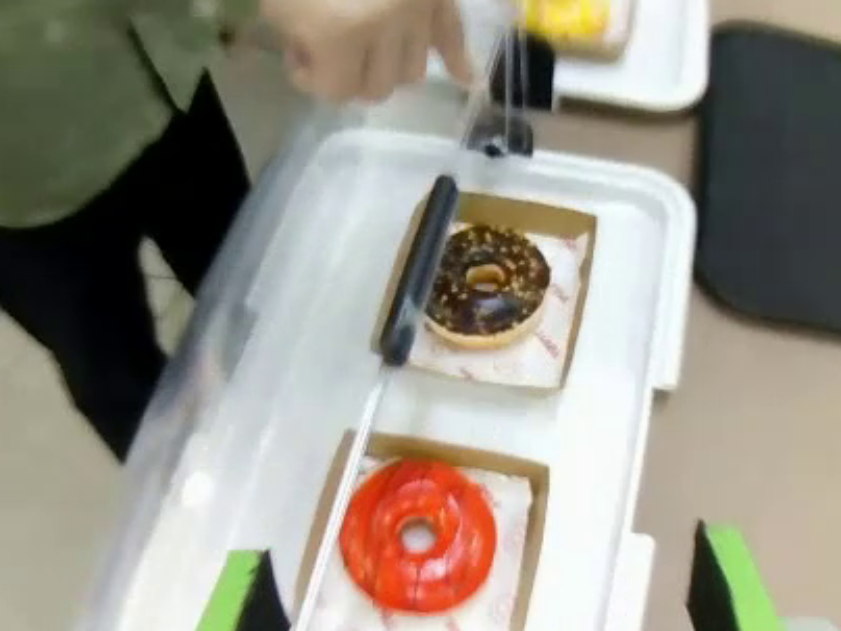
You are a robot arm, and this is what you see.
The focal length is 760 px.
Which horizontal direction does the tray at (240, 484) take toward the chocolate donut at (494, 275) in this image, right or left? right
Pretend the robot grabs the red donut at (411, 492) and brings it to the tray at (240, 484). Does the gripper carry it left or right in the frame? left
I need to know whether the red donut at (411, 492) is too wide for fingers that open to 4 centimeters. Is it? Yes.
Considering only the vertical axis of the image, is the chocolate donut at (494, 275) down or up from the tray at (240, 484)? up
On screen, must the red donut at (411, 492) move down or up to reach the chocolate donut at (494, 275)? up
